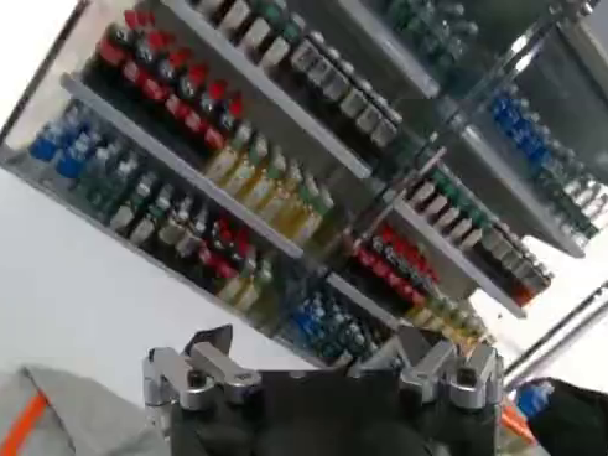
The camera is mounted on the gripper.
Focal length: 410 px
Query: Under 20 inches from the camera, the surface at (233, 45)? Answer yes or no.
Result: no
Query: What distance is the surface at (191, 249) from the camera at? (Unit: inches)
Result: 54.0 inches
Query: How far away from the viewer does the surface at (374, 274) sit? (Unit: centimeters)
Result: 157.5 centimeters
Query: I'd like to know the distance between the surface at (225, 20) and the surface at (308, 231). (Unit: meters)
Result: 0.706 meters
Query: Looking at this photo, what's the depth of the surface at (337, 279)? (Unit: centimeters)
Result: 152.3 centimeters
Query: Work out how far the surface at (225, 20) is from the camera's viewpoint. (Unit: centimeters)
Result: 118.4 centimeters
